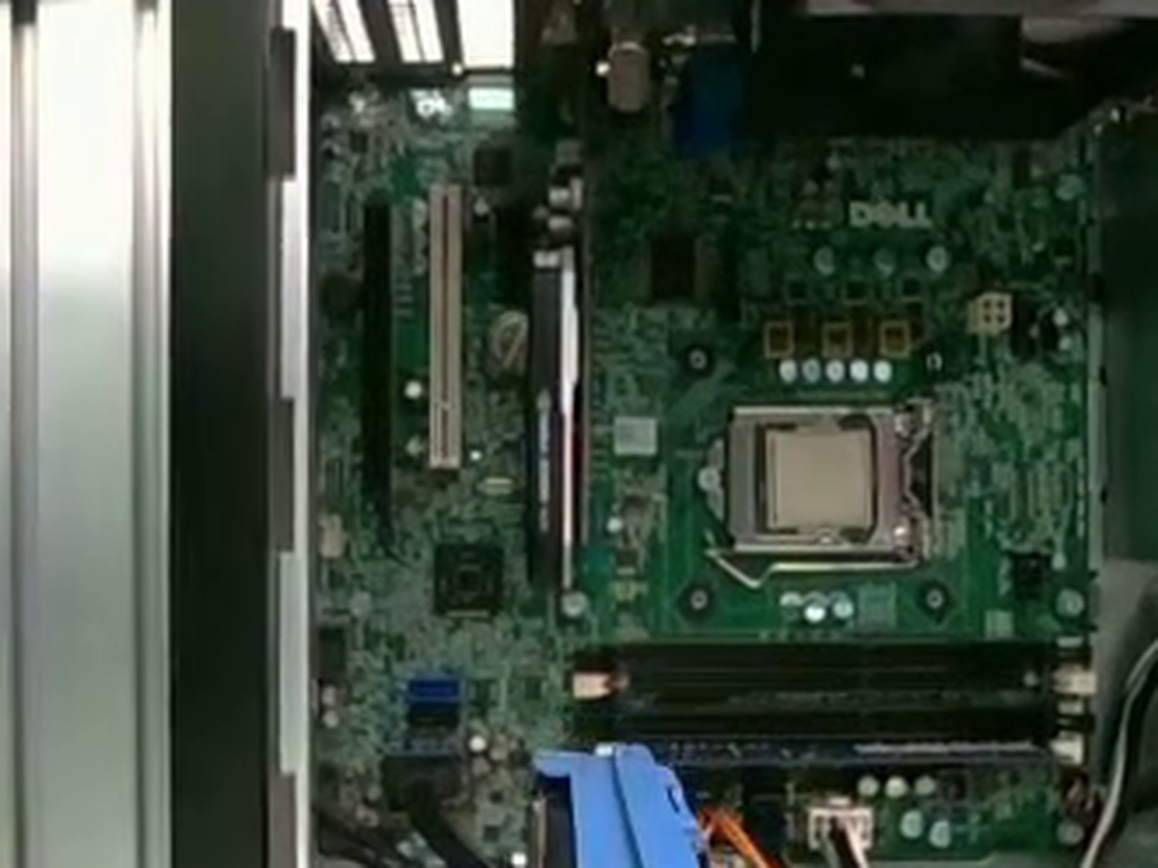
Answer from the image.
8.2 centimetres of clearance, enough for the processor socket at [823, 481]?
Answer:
Yep.
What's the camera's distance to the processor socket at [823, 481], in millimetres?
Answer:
About 430 millimetres from the camera.
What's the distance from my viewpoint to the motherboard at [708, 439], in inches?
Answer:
Approximately 17.1 inches.
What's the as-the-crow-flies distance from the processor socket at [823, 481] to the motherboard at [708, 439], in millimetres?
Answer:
Straight line: 38 millimetres.
